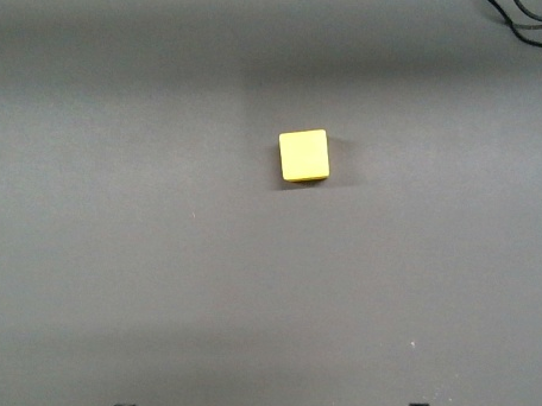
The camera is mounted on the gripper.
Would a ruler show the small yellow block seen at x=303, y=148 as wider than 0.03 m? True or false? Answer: True.
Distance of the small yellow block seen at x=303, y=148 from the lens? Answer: 49.3 cm.
